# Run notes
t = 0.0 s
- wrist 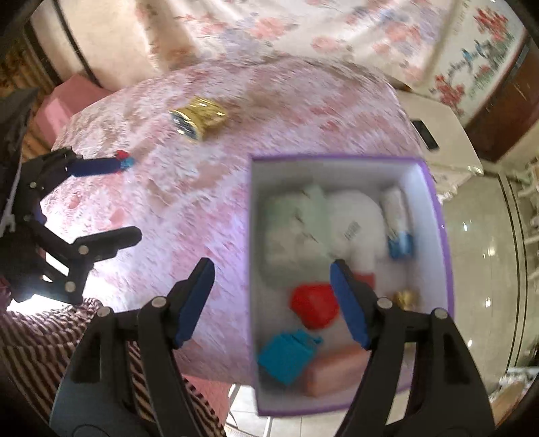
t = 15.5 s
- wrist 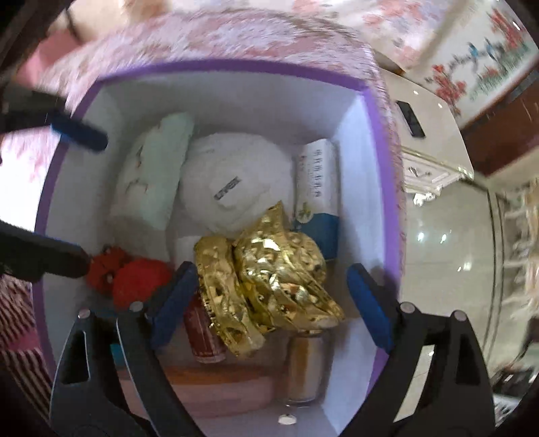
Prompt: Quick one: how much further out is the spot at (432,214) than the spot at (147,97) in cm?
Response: 88.5 cm

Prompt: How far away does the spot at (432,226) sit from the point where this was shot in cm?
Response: 100.1 cm

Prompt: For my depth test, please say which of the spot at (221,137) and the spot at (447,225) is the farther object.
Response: the spot at (447,225)

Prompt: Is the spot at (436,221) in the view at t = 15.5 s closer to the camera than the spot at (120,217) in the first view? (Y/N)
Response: N

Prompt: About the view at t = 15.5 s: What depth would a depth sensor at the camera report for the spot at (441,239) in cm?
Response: 99.0 cm

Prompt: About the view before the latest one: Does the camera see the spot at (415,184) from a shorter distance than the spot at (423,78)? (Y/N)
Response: Y

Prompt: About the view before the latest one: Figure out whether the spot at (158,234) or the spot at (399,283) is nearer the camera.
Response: the spot at (399,283)

